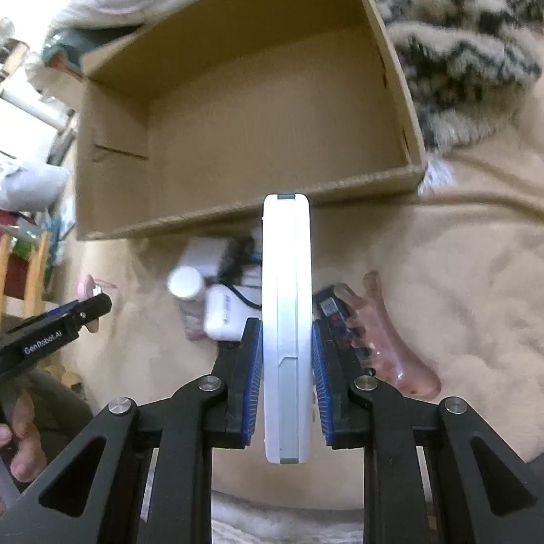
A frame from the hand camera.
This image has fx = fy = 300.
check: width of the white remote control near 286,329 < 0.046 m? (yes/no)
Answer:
Yes.
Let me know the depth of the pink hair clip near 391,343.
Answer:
Around 18.1 cm.
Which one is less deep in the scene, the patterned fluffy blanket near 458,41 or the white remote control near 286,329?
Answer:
The white remote control.
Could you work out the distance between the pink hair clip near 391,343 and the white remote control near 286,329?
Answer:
Around 10.3 cm.
